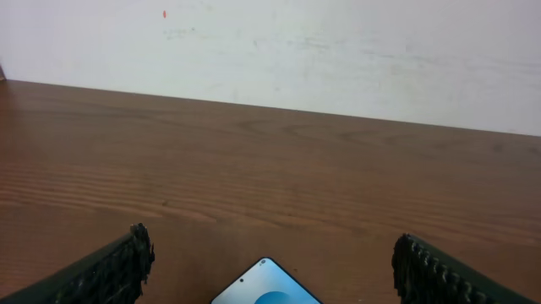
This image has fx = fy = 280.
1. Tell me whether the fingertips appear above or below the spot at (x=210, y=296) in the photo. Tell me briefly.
In the photo, the fingertips are above the spot at (x=210, y=296).
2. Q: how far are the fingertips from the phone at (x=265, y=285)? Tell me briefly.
Looks like 17.4 centimetres.
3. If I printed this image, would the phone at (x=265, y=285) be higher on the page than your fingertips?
No.
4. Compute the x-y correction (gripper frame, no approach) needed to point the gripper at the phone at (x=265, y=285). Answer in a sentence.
Move the gripper 0.5 centimetres left and 14.4 centimetres down.
